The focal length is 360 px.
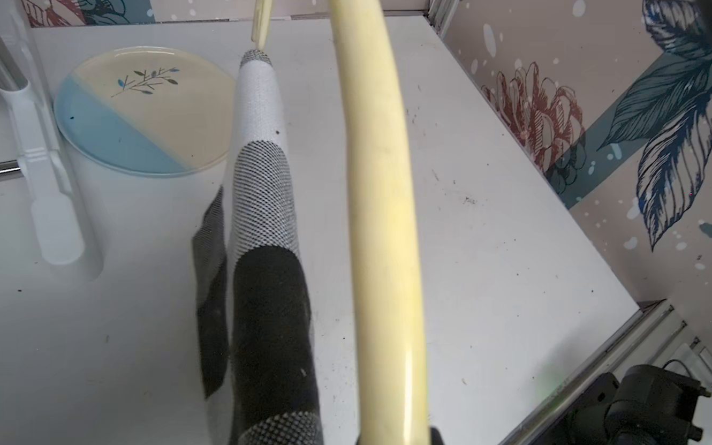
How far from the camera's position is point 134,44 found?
56.2 cm

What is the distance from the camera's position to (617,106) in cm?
56.3

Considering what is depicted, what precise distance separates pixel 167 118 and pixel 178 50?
4.73 inches

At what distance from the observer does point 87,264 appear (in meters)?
0.378

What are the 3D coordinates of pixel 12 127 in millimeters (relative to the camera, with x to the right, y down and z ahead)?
(-344, -89, 420)

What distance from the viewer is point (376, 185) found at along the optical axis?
67 mm

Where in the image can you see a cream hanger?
(384, 234)

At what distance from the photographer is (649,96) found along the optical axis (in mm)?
519

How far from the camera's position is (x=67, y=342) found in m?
0.361

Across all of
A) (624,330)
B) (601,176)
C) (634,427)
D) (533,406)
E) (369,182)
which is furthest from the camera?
(601,176)

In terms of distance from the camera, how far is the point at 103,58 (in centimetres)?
52.3

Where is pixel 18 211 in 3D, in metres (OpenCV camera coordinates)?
(-0.335, -0.009, 0.414)

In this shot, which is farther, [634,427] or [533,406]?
[533,406]

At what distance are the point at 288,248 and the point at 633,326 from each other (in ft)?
2.005

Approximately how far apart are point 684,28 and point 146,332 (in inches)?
29.93

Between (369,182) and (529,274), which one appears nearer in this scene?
(369,182)

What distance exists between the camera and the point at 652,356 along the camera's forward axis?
49.6cm

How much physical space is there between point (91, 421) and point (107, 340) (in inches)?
2.54
